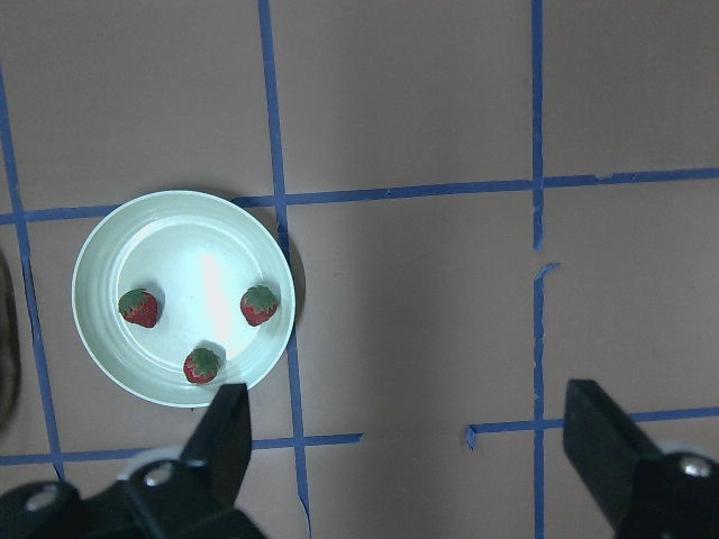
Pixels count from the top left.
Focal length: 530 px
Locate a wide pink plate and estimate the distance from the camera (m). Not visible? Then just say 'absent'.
absent
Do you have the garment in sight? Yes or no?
no
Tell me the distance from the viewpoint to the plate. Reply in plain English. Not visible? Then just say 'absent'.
About 0.481 m.
